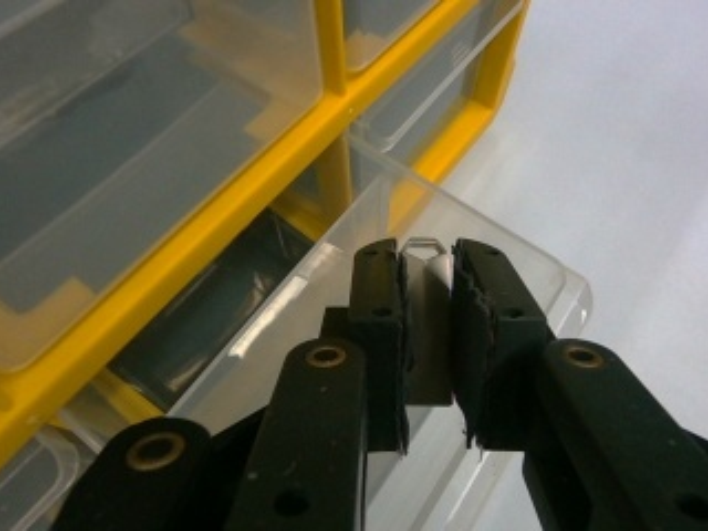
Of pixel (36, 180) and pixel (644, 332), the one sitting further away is pixel (644, 332).
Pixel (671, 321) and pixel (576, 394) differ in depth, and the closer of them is pixel (576, 394).
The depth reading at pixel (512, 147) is 0.29 meters.
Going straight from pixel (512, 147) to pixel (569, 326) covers 0.19 meters.
